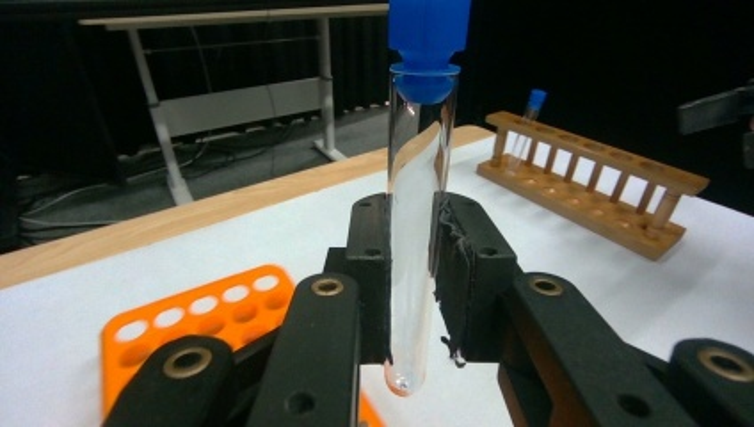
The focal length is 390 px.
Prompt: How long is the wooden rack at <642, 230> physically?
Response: 8.5 inches

